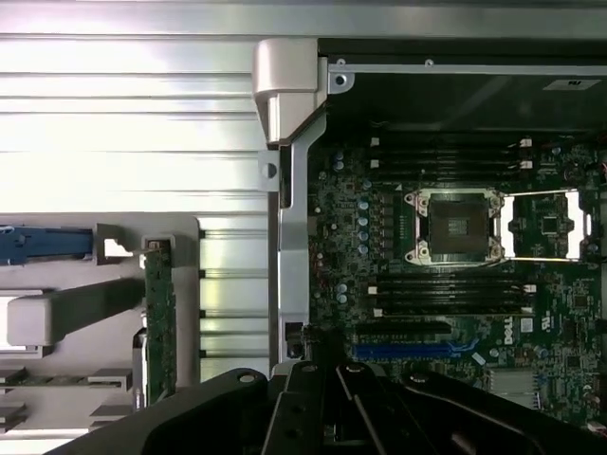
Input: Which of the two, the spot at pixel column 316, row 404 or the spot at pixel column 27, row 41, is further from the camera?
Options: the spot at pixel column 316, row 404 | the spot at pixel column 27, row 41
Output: the spot at pixel column 27, row 41
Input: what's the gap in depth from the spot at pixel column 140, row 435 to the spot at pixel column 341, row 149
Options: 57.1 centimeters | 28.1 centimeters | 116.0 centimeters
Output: 28.1 centimeters
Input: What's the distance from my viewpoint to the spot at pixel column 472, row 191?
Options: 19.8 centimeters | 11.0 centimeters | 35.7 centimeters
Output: 35.7 centimeters
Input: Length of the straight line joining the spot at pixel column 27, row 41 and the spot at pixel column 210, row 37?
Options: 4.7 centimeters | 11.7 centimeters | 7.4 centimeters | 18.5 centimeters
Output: 18.5 centimeters
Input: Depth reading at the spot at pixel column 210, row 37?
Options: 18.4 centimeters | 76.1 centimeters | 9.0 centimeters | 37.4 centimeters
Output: 37.4 centimeters
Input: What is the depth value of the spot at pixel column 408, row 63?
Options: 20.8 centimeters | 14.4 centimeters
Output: 20.8 centimeters
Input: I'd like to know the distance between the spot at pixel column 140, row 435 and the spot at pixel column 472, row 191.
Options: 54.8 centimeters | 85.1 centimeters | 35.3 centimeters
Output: 35.3 centimeters
